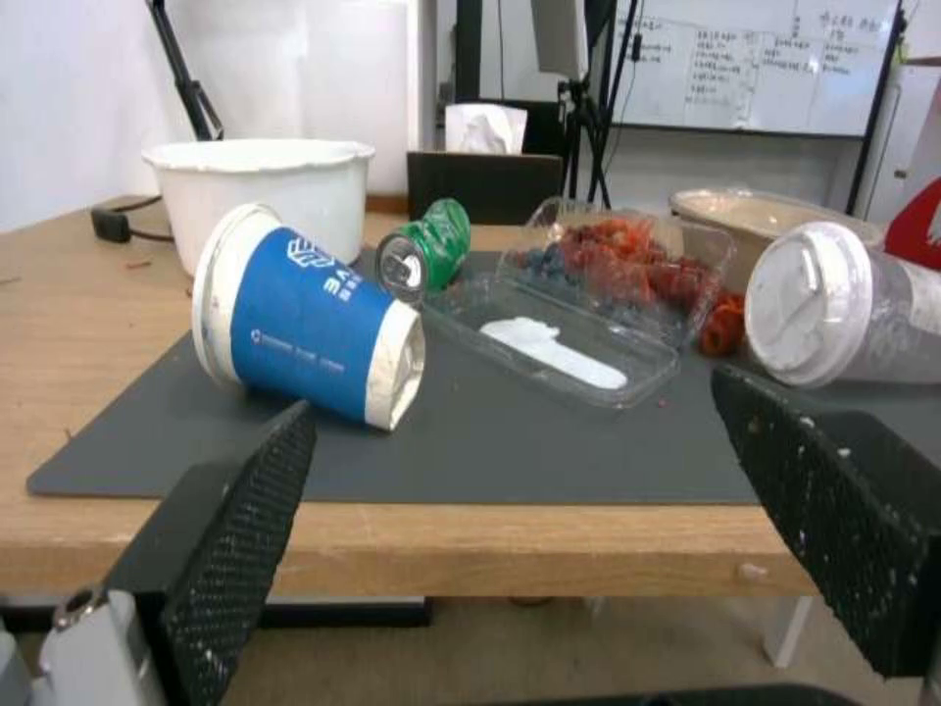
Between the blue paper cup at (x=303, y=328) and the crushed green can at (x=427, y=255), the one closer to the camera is the blue paper cup.
